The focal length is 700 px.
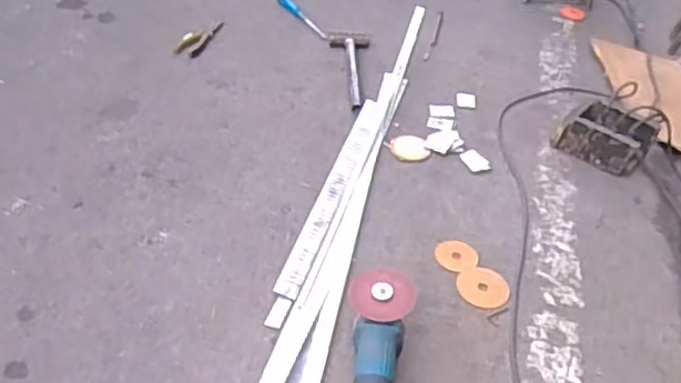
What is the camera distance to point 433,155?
137.1 centimetres

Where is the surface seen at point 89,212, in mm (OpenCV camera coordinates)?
(-427, 35, 1173)

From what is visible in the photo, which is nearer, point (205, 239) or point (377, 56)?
point (205, 239)

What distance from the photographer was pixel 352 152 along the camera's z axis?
134.1 centimetres

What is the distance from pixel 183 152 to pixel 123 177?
12.7cm

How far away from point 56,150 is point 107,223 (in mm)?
219

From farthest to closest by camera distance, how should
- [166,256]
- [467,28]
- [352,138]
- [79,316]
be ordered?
[467,28] > [352,138] > [166,256] > [79,316]

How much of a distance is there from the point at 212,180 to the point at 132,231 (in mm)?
181

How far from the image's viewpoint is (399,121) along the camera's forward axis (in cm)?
143.4

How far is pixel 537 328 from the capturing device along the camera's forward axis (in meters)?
1.086

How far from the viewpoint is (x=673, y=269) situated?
1240mm

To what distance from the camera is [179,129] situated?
1.378 metres

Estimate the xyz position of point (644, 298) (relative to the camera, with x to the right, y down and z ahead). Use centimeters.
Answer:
(48.4, 17.0, 115.5)

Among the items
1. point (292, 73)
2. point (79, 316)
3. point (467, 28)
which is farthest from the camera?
point (467, 28)

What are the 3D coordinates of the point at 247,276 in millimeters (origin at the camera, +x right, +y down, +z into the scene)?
(-150, 137, 1124)

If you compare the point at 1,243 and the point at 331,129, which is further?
the point at 331,129

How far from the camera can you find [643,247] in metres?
1.238

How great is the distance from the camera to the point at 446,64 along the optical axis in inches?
63.30

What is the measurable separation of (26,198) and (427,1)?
3.595ft

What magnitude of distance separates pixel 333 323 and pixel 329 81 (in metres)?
0.625

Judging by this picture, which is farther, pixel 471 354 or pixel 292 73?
pixel 292 73

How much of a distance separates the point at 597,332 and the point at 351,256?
39.4 centimetres

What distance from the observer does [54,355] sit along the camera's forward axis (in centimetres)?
97.6
